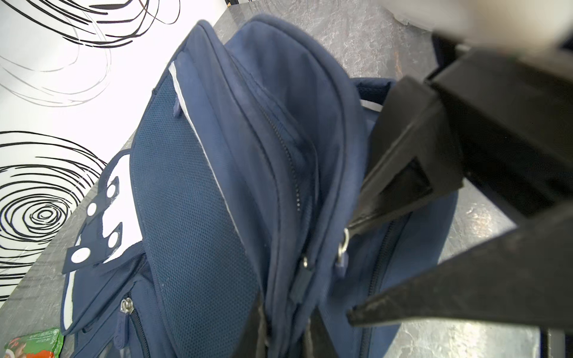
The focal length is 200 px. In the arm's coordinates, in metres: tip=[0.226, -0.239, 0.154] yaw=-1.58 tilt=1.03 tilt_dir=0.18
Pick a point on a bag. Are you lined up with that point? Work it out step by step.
Bag: at (213, 254)
Going straight down, the gripper lands at: (282, 298)
Error right in the image ~ -0.059 m
Error up in the image ~ 0.027 m
Image right, in the arm's axes = (cos(yaw), sin(yaw)) = (cos(-1.58), sin(-1.58)) = (-0.009, -1.000)
Image up, in the arm's axes = (-sin(yaw), cos(yaw)) = (1.000, -0.009)
Move = error right * image right + error up * image up = -0.059 * (-0.009, -1.000) + 0.027 * (1.000, -0.009) = (0.028, 0.059) m
Target = tip + move = (0.226, -0.239) + (0.028, 0.059) = (0.254, -0.180) m
Length of the move = sqrt(0.028**2 + 0.059**2) = 0.065 m
Lined up (within 0.02 m)? 0.065 >= 0.02, so no
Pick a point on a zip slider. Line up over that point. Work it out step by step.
Zip slider: at (126, 306)
Going straight down, the gripper lands at: (282, 298)
Error right in the image ~ -0.174 m
Error up in the image ~ -0.002 m
Image right, in the arm's axes = (cos(yaw), sin(yaw)) = (cos(-1.58), sin(-1.58)) = (-0.009, -1.000)
Image up, in the arm's axes = (-sin(yaw), cos(yaw)) = (1.000, -0.009)
Move = error right * image right + error up * image up = -0.174 * (-0.009, -1.000) + (-0.002) * (1.000, -0.009) = (0.000, 0.174) m
Target = tip + move = (0.226, -0.239) + (0.000, 0.174) = (0.226, -0.065) m
Length of the move = sqrt(0.000**2 + 0.174**2) = 0.174 m
Lined up before moving (within 0.02 m)? 0.174 >= 0.02, so no
